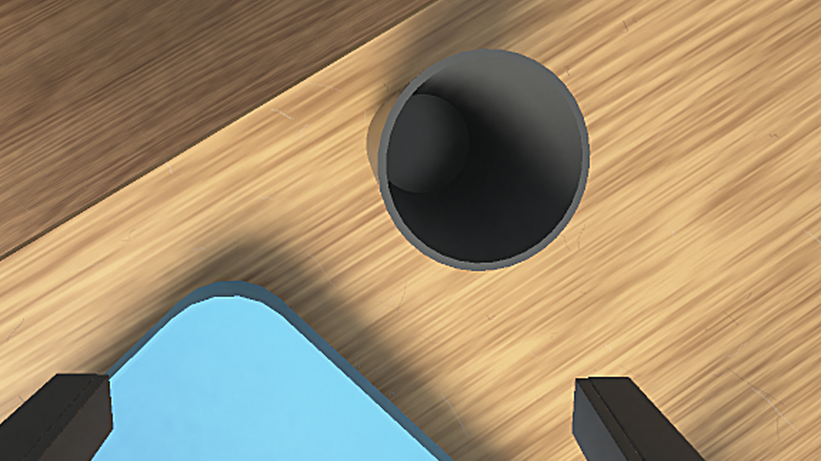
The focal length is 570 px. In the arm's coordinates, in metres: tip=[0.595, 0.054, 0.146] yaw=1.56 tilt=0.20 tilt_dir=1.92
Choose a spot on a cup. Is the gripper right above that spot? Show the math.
Cup: pixel (480, 159)
Going straight down, the gripper lands at: (291, 208)
Gap right in the picture ≈ 0.091 m
Gap up in the picture ≈ 0.025 m
Picture right, in the arm's axes = (cos(yaw), sin(yaw)) = (cos(1.56), sin(1.56)) = (0.011, 1.000)
Picture up, in the arm's axes = (-sin(yaw), cos(yaw)) = (-1.000, 0.011)
Move = gap right * picture right + gap up * picture up = 0.091 * (0.011, 1.000) + 0.025 * (-1.000, 0.011) = (-0.024, 0.091) m
New position = tip + move = (0.595, 0.054) + (-0.024, 0.091) = (0.571, 0.145) m
Distance to move = sqrt((-0.024)^2 + 0.091^2) = 0.094 m
Lined up (within 0.02 m)? 0.094 >= 0.02, so no
